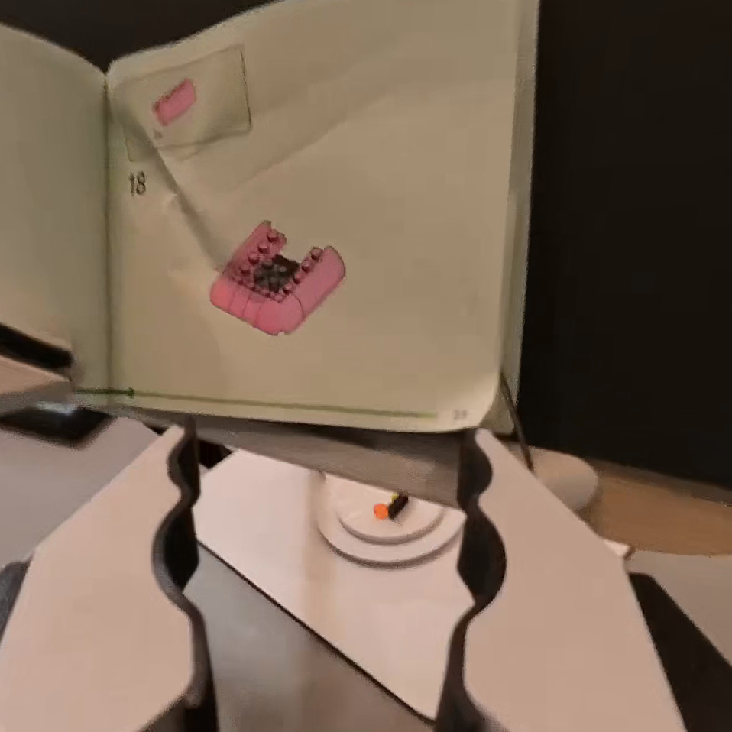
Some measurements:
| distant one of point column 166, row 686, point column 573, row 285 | point column 573, row 285 |
